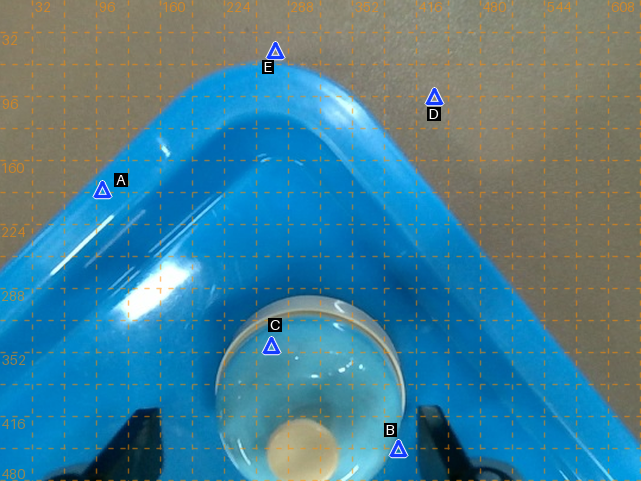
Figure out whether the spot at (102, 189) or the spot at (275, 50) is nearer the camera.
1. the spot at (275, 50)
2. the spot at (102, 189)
2. the spot at (102, 189)
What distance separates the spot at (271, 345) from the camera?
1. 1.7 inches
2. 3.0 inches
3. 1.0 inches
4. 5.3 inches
4. 5.3 inches
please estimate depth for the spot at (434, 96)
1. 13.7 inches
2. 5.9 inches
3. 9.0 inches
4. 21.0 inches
2. 5.9 inches
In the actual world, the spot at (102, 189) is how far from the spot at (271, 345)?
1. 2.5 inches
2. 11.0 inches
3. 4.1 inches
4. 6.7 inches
1. 2.5 inches
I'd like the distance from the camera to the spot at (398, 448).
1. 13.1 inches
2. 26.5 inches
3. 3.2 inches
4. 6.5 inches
4. 6.5 inches
